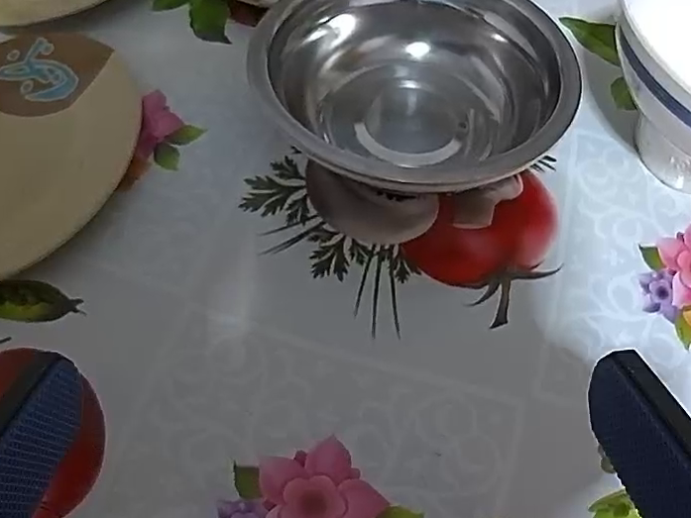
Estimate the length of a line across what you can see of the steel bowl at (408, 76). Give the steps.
True span ≈ 12.7 cm
Opposite edges: (248, 64), (580, 92)
Span in pixels = √((580 − 248)² + (92 − 64)²) = 333 px
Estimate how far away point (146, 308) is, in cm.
21.1
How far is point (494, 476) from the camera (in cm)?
17.1
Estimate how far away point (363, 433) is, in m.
0.182
